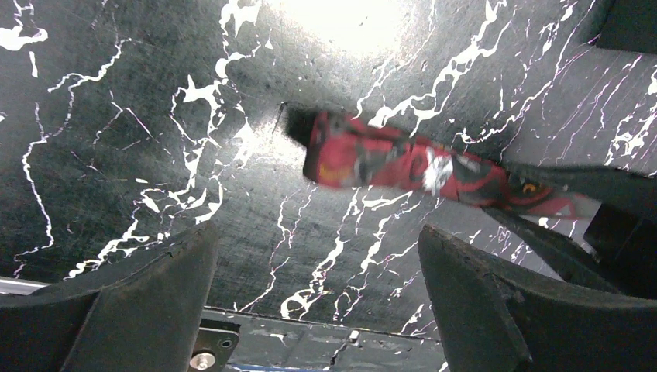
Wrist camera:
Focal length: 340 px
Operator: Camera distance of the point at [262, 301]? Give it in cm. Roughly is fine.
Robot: 27 cm
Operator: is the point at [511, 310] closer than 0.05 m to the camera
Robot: no
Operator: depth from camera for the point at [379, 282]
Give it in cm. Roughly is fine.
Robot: 30 cm
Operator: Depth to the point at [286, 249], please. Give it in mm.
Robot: 254 mm
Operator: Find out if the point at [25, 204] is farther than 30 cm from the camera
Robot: no
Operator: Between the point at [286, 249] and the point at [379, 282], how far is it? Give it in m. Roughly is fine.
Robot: 0.10 m
